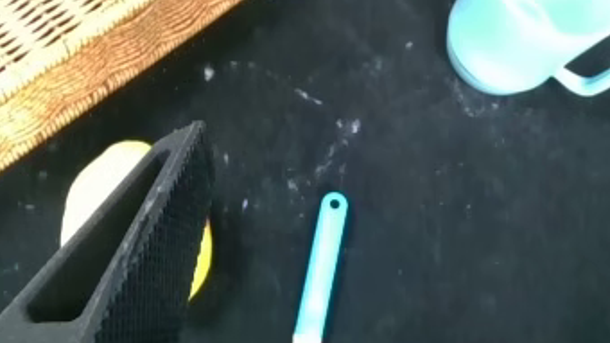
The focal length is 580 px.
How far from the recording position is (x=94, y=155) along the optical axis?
1.080ft

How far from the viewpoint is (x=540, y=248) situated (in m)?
0.34

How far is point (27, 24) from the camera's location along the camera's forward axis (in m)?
0.34

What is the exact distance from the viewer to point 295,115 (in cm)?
34.6

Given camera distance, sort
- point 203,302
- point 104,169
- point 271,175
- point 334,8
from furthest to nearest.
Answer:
point 334,8
point 271,175
point 203,302
point 104,169

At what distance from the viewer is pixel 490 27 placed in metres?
0.30

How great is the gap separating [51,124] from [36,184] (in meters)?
0.03

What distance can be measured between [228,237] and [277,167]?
47mm

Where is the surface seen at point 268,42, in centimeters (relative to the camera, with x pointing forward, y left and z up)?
(35.6, 2.1, 7.9)

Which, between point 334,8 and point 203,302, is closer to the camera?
point 203,302

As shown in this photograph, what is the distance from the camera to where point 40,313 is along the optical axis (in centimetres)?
8.5

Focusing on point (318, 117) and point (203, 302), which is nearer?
point (203, 302)

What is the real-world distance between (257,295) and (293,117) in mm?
103

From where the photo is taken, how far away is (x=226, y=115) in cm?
34.2

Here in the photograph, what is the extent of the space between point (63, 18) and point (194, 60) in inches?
2.87

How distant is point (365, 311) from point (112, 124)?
0.17m

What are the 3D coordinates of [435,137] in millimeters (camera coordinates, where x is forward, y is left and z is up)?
(352, -81, 21)

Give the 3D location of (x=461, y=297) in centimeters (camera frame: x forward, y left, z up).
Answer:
(32.8, -9.1, -7.2)

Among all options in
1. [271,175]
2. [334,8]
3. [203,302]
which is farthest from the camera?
[334,8]

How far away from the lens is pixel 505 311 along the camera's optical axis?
0.33 metres

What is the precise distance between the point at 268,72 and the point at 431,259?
0.481 feet

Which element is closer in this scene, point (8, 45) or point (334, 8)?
point (8, 45)

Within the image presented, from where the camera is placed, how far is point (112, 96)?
1.109 ft
